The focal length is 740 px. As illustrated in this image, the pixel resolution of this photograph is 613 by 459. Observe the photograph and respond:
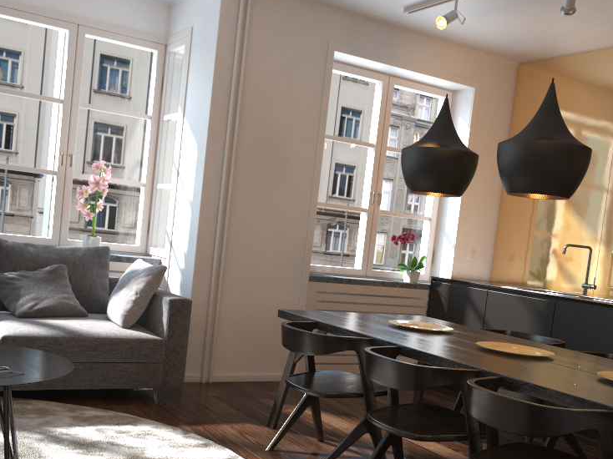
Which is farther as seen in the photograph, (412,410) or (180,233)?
(180,233)

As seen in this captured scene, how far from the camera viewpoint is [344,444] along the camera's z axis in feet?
11.2

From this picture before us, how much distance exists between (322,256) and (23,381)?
5075 cm

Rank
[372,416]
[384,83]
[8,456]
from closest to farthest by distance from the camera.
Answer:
[8,456] → [372,416] → [384,83]

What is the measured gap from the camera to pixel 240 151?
17.2 feet

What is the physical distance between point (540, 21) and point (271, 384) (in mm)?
3220

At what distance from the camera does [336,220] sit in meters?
53.7

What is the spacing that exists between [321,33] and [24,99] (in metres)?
54.3

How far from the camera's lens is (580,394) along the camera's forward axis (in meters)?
2.54

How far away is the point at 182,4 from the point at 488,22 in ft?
7.44

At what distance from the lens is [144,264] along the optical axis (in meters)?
4.74

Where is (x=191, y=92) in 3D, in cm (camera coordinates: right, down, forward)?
(-83, -99, 539)

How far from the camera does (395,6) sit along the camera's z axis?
5.38 metres

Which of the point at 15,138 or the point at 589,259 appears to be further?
the point at 15,138

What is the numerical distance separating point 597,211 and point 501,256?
0.99 metres

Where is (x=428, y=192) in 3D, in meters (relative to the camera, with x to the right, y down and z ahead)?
(0.69, -0.21, 4.21)

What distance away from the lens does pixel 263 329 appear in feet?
17.7

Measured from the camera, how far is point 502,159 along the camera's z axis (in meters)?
3.42

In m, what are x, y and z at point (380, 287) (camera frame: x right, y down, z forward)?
(0.59, 0.47, 5.94)

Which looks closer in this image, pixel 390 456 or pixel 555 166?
pixel 555 166

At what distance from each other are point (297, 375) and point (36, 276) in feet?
6.41

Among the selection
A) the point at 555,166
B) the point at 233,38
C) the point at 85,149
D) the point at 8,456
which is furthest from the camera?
the point at 85,149

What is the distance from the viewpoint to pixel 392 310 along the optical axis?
6.02 m
